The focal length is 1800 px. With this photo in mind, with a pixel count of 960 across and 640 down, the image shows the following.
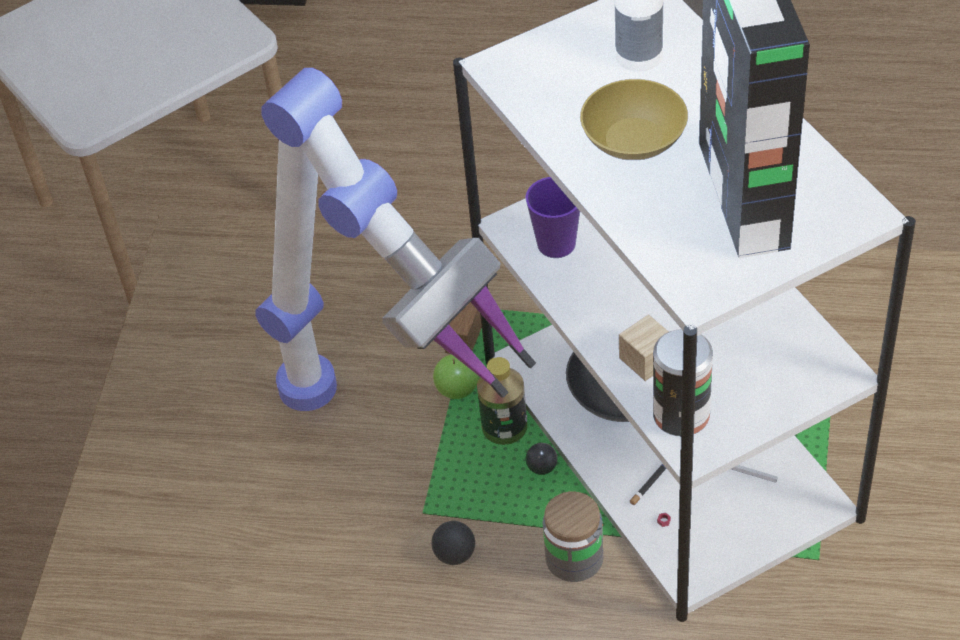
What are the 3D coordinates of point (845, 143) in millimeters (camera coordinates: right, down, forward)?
(738, -357, 3641)

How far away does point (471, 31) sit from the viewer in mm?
3941

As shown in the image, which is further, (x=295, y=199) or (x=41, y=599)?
(x=41, y=599)

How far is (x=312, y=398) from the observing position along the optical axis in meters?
2.48

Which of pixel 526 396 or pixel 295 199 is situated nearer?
pixel 295 199

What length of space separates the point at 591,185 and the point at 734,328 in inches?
12.61

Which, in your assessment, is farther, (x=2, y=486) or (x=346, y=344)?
(x=2, y=486)

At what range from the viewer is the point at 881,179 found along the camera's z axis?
3570 mm

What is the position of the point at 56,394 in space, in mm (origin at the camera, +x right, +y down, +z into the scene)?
(-791, 139, 3366)

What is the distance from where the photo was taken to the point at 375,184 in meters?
2.04

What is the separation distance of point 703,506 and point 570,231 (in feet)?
1.34

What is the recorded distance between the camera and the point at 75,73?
3247 millimetres

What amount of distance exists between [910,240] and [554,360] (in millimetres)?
709

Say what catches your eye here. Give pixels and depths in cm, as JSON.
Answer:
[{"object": "can", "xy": [671, 382], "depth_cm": 199.4}]

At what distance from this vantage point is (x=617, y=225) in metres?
1.92

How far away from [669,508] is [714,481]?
0.239 feet

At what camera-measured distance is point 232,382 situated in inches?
100.15

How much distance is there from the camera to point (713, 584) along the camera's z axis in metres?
2.26
